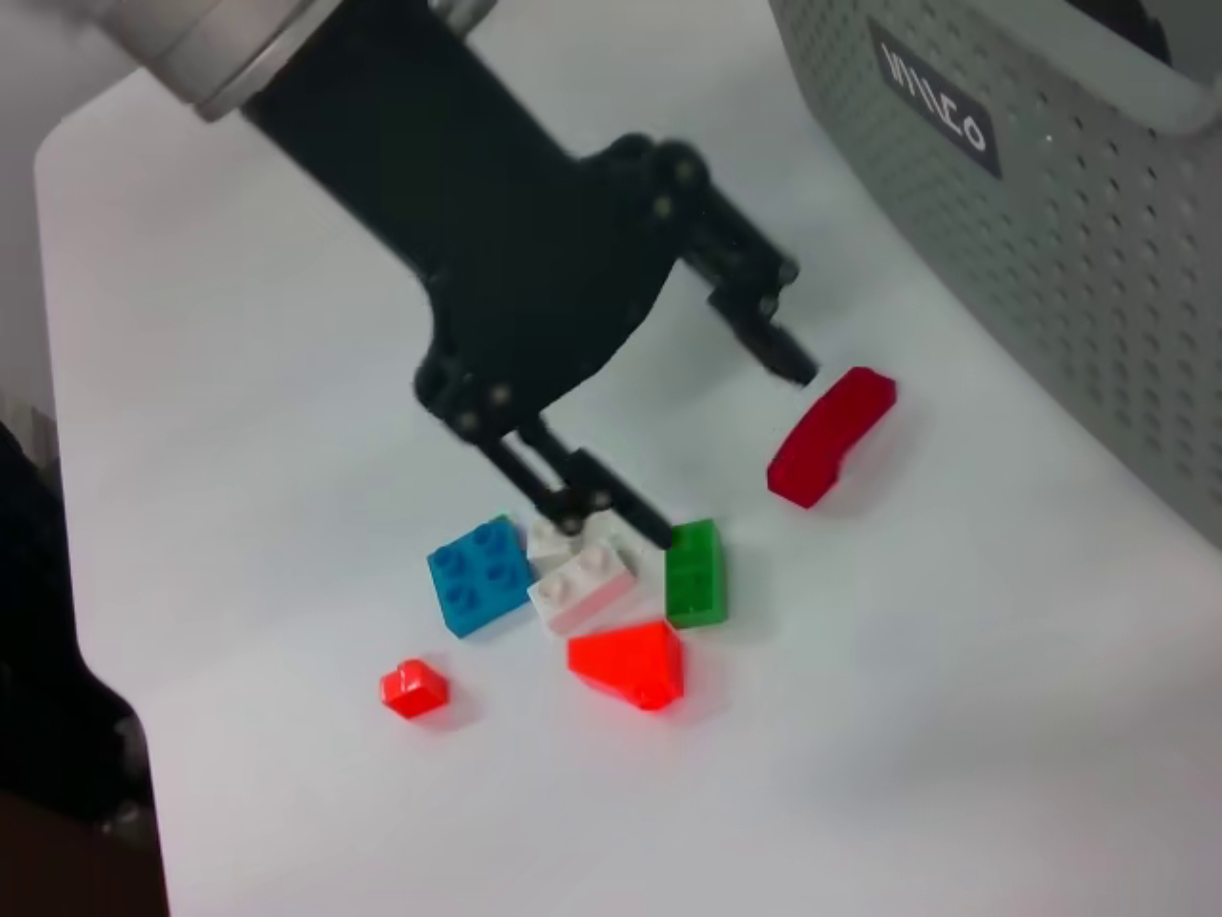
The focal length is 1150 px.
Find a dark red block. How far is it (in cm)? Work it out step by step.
Position in the image: (831, 436)
Edge pixels: (783, 498), (875, 373)
Size in pixels = sqrt((875 - 783)**2 + (498 - 373)**2) = 155 px
True size ~ 4.9 cm
Distance from the camera = focal length * true size / size in pixels = 1150 * 4.9 / 155 = 36.4 cm
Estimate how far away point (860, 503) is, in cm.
35.0
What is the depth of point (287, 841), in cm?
37.0
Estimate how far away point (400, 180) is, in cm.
23.7
